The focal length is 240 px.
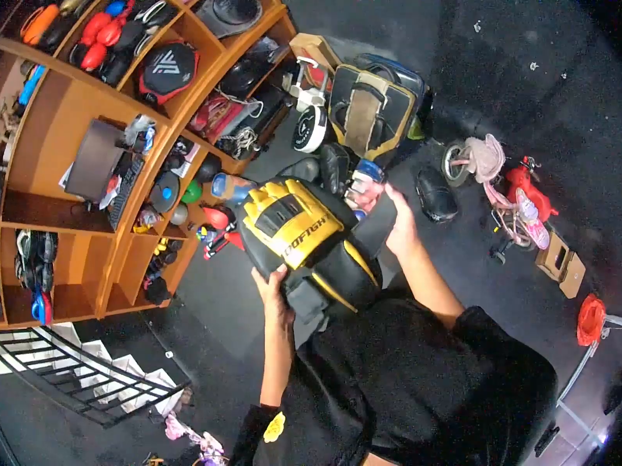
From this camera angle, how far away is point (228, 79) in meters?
1.286

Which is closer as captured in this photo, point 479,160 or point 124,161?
point 479,160

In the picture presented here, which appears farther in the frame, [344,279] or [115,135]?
[115,135]

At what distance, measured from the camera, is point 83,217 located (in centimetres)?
102.4

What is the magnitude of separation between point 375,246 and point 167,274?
72.42 inches

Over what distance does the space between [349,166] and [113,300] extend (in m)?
1.868

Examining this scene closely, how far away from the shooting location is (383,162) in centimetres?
140.6

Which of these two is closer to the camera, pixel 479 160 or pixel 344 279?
pixel 344 279

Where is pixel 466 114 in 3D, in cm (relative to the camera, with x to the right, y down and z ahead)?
(88.5, -66.9, 101.6)

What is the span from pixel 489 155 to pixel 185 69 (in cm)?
146.5

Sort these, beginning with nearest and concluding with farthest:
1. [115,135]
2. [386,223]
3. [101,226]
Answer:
[386,223], [115,135], [101,226]

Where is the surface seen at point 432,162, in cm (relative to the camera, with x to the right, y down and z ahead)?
(81.2, -47.1, 139.9)

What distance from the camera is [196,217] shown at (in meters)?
1.675

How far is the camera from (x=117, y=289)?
126.6 cm

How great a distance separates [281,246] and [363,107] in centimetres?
104.0

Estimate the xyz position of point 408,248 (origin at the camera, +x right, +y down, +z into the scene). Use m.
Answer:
(0.188, 0.029, 0.434)

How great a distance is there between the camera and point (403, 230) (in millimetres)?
434

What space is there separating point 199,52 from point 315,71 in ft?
2.665

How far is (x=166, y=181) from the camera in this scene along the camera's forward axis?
1391mm

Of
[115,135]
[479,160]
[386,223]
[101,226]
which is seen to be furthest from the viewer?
[101,226]

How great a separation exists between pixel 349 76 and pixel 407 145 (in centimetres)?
65.6

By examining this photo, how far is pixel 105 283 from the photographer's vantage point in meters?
1.056

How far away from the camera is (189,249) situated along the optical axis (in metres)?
1.719
